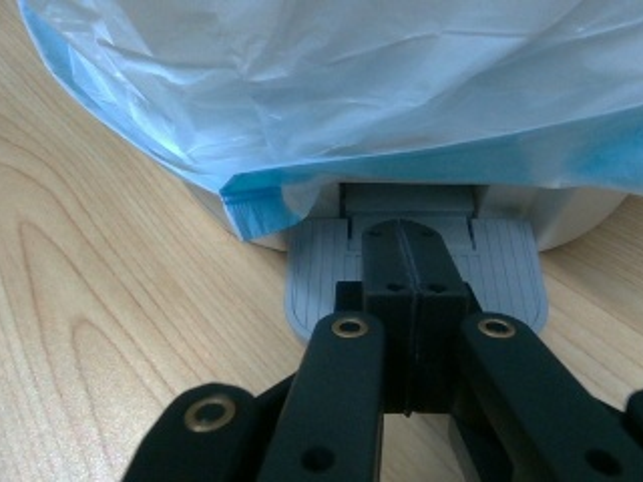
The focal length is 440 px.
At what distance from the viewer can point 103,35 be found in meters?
0.08

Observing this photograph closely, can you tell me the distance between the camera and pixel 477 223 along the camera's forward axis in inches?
4.25

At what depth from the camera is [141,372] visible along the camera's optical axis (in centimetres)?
12.0

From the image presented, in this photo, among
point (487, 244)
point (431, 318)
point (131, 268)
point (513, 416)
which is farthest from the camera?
point (131, 268)

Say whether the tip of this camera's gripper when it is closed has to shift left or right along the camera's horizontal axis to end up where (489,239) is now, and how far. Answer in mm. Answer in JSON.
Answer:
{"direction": "right", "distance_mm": 24}

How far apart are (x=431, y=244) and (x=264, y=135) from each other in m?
0.04

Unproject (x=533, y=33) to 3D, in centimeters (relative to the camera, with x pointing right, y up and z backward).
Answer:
(3.1, 3.0, -6.1)

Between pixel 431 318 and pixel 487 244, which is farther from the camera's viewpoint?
pixel 487 244

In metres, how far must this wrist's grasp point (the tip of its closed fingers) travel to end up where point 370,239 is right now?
0.02

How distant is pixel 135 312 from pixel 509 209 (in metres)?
0.11

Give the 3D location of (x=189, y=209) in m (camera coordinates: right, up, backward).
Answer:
(-0.045, 0.011, -0.156)

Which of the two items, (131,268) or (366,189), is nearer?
(366,189)

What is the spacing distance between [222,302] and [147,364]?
2.6cm

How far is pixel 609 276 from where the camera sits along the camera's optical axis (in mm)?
127

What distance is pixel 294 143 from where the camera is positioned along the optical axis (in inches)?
3.34

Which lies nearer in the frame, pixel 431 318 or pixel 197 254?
pixel 431 318

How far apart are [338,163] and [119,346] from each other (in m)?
0.09

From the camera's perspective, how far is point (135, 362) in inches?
4.81

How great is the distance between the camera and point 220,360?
121 millimetres

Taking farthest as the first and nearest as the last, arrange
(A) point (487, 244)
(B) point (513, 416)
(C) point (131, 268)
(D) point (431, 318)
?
(C) point (131, 268)
(A) point (487, 244)
(D) point (431, 318)
(B) point (513, 416)

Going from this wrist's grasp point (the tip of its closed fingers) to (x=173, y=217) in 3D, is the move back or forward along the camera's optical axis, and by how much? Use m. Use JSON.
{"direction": "forward", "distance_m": 0.042}

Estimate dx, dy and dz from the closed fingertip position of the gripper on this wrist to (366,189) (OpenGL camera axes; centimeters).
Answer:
(-0.5, 2.0, -0.2)

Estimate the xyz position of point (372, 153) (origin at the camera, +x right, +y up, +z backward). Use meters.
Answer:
(0.010, 0.017, -0.082)

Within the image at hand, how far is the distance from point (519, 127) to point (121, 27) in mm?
70

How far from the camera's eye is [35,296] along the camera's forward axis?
13.8 cm

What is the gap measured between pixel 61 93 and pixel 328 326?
0.637ft

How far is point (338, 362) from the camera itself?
0.210 feet
